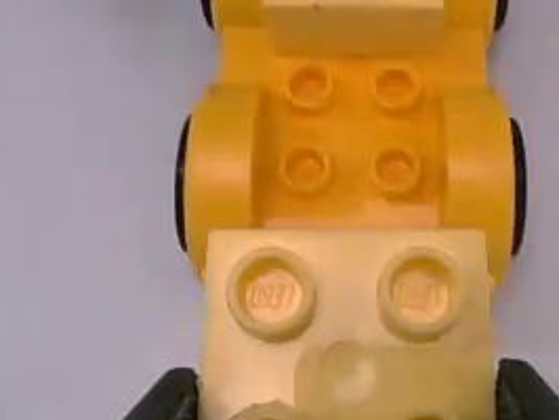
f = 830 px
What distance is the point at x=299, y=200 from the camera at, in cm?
About 14.4cm.

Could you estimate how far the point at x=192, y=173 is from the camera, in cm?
About 14.0cm.

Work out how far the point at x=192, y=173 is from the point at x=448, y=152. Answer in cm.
About 4.3cm.

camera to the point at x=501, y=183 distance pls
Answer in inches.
About 5.3in.

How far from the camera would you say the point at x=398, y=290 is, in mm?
About 91mm.

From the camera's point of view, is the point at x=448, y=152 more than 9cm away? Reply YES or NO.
YES.

